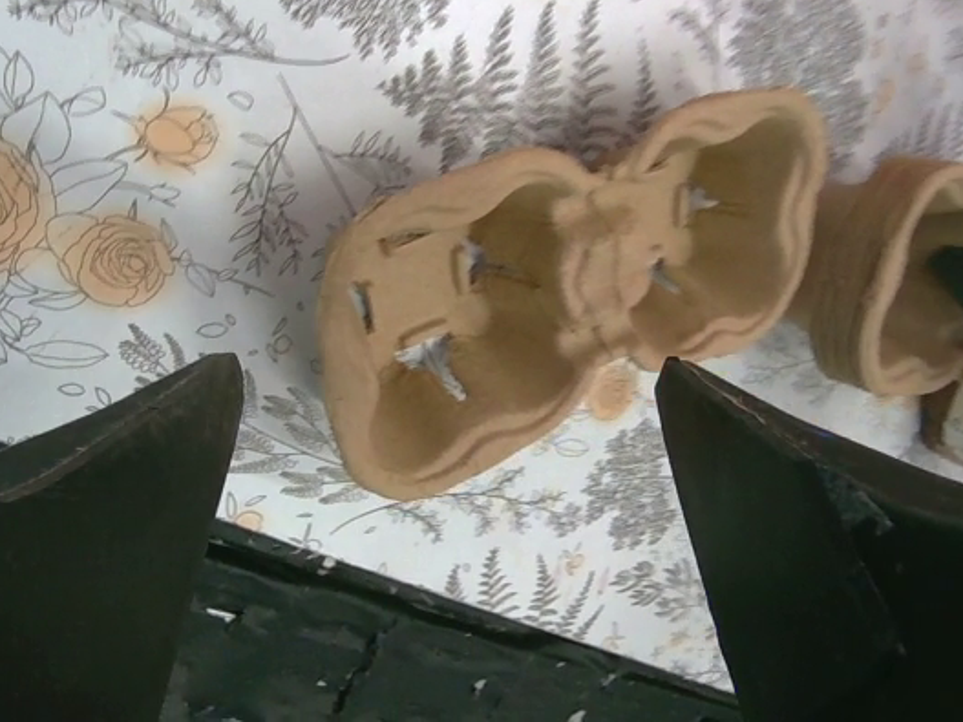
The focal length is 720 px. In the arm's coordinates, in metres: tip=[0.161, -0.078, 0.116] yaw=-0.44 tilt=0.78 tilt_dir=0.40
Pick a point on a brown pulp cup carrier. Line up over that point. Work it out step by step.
Brown pulp cup carrier: at (485, 287)
Going straight down, the gripper lands at: (347, 306)
Offset right in the image ≈ 0.072 m
Offset up in the image ≈ -0.019 m, after correcting for the viewing angle (in raw pixels, the point is above the landing spot)
Image right, in the arm's axes = (cos(yaw), sin(yaw)) = (cos(-0.44), sin(-0.44)) = (0.905, -0.426)
Image up, in the arm's axes = (-sin(yaw), cos(yaw)) = (0.426, 0.905)
Move = offset right × image right + offset up × image up = 0.072 × (0.905, -0.426) + (-0.019) × (0.426, 0.905) = (0.057, -0.048) m
New position = tip + move = (0.161, -0.078) + (0.057, -0.048) = (0.218, -0.126) m
Distance to move = √(0.057² + (-0.048)²) = 0.075 m
Already lined up (within 0.02 m)? 0.075 ≥ 0.02, so no
